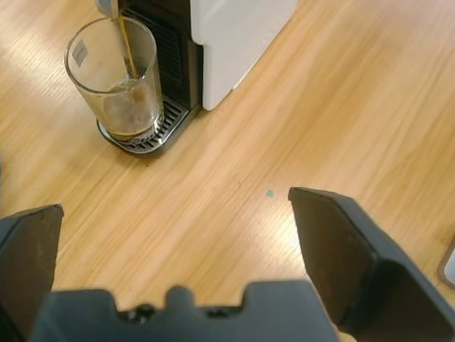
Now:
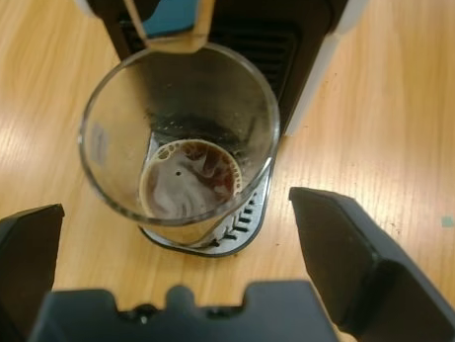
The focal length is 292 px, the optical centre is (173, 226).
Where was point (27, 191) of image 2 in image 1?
[46, 84]
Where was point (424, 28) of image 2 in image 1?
[326, 83]
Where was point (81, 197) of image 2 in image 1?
[76, 100]
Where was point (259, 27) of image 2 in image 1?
[162, 28]
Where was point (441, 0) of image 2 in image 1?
[350, 69]
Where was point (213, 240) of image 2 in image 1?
[131, 144]
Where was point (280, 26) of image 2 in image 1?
[170, 31]
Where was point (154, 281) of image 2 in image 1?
[94, 162]
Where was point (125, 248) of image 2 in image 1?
[87, 139]
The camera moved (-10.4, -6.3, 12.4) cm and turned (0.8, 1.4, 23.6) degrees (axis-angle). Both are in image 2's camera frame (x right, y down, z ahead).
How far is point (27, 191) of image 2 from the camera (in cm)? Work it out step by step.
Same point in image 1: (46, 84)
Lens distortion: small
With the camera's turn undone = (46, 84) rotated by (-0.8, -1.4, -23.6) degrees = (-8, 152)
Shift in y = 152 − 191 = -39 px
Pixels from centre = 152 − 226 = -74 px
Depth = (focal length × move down − pixels from centre × move ahead) / shift = (292 × (-6.3) − (-74) × 12.4) / (-39) = (-1839.6 − (-917.6)) / (-39) = -922 / (-39) = 23.6 cm
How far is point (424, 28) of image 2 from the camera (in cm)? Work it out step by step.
Same point in image 1: (326, 83)
Lens distortion: too large to triangulate
Depth by eye ≈ 21.6 cm
